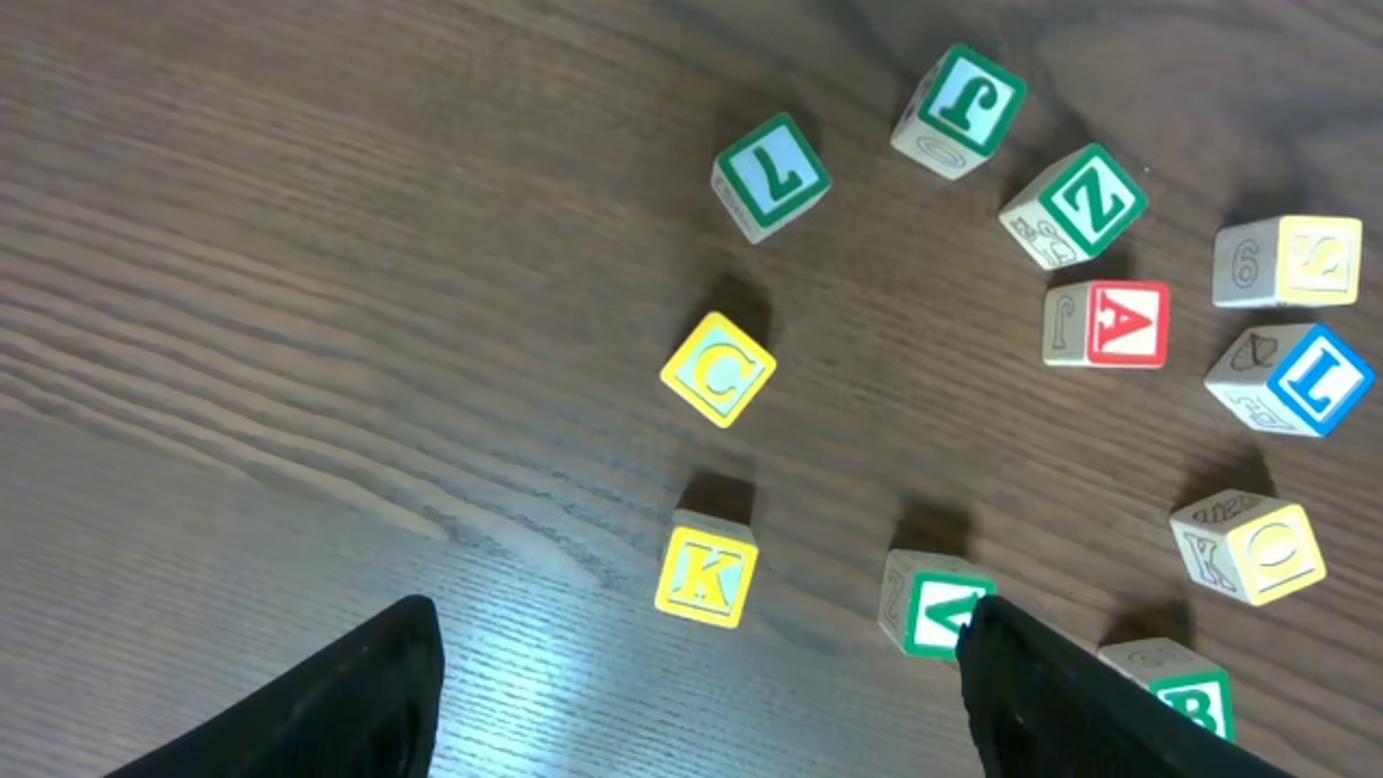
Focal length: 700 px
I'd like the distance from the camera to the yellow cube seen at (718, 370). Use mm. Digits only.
240
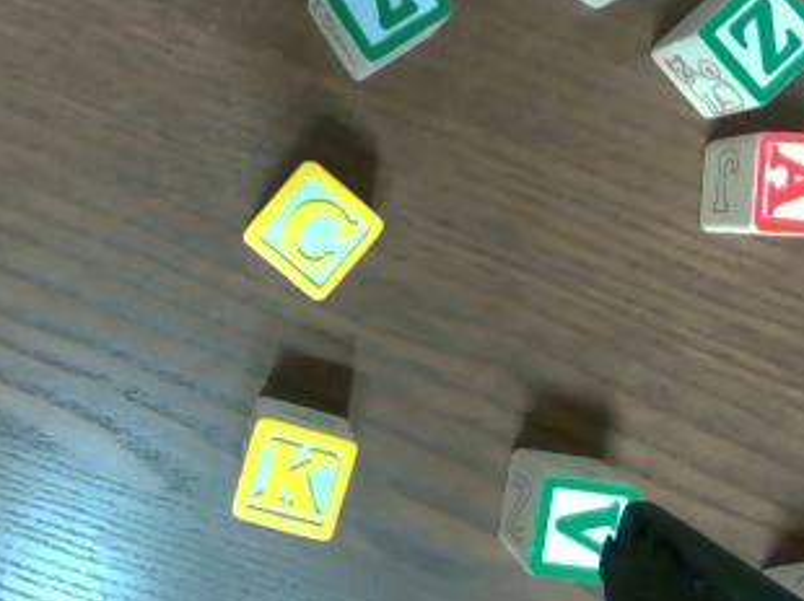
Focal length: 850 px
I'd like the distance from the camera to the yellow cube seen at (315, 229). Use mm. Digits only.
240
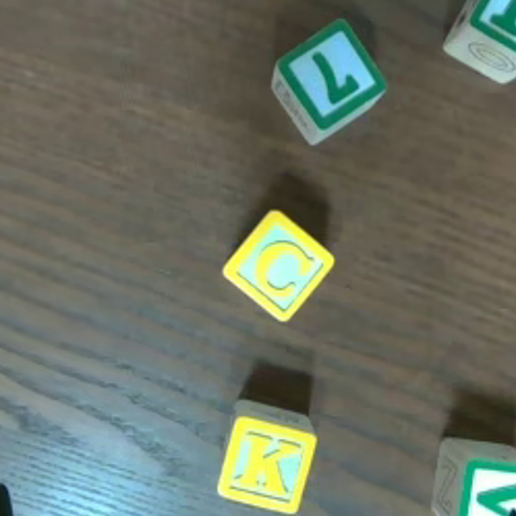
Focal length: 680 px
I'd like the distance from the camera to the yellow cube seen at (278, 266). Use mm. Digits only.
240
